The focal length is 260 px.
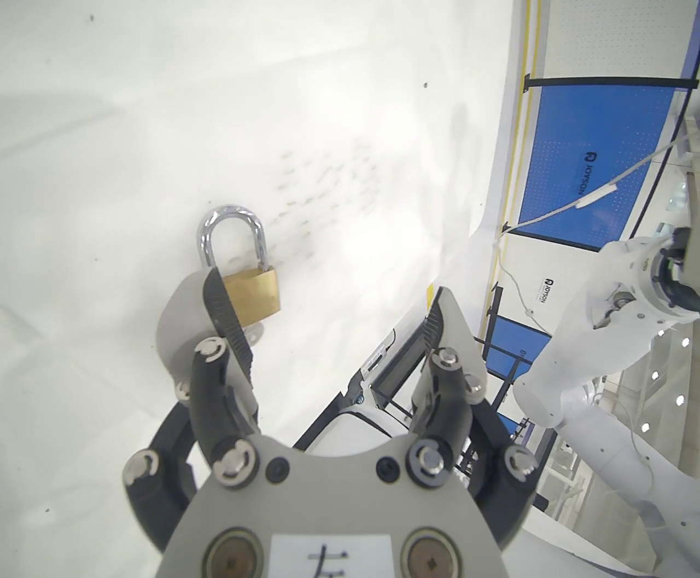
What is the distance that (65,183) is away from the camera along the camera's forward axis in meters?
0.10

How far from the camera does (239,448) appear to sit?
61 millimetres

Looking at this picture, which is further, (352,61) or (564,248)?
(564,248)

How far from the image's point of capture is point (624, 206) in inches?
88.58

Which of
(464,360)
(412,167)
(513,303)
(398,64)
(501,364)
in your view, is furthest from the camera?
(513,303)

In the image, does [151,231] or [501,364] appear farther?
[501,364]

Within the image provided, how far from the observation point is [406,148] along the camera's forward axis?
0.807 ft

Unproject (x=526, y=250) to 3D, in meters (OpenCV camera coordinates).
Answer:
(2.329, -0.480, 3.195)

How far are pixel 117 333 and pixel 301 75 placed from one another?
6.86 inches

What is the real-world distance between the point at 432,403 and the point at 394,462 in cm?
2.4

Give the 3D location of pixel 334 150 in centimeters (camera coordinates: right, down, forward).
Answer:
(-0.4, -9.9, 18.5)

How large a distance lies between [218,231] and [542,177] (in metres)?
3.36

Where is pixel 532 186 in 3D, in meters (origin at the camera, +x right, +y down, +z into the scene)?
(2.008, -1.068, 2.639)

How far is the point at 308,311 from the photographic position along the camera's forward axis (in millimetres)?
228

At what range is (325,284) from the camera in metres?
0.23

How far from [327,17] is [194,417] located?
213 millimetres

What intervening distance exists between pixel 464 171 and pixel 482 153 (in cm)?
6.4

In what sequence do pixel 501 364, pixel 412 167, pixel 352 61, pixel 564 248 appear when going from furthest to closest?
pixel 501 364 → pixel 564 248 → pixel 412 167 → pixel 352 61

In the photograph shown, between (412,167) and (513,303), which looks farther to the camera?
(513,303)

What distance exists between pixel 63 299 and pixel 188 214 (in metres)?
0.07

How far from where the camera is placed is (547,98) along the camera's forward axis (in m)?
2.11

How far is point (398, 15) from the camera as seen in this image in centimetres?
18.1

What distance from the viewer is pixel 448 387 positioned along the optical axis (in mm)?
81
